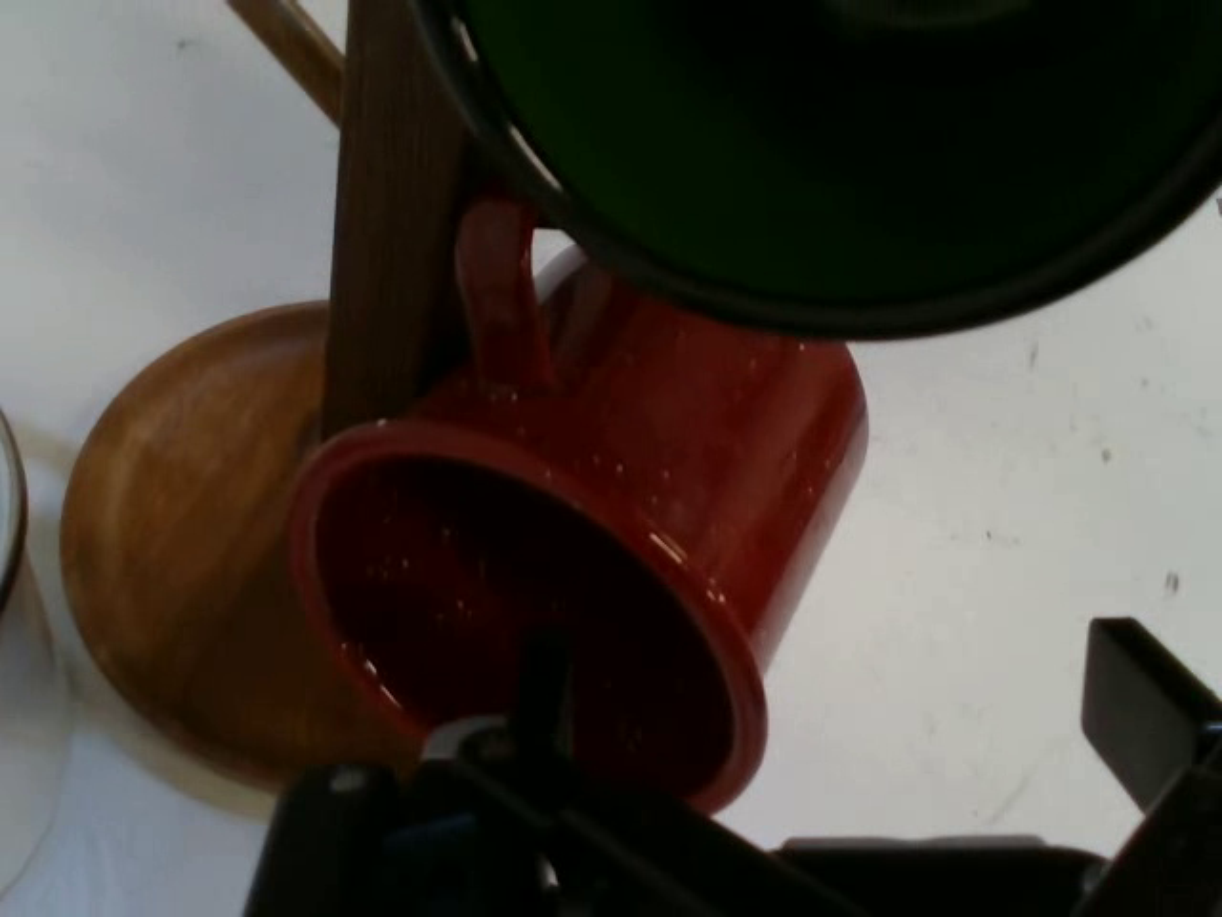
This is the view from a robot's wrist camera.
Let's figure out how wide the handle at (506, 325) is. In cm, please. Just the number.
1.2

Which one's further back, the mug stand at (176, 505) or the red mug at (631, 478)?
mug stand

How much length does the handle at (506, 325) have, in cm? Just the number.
3.3

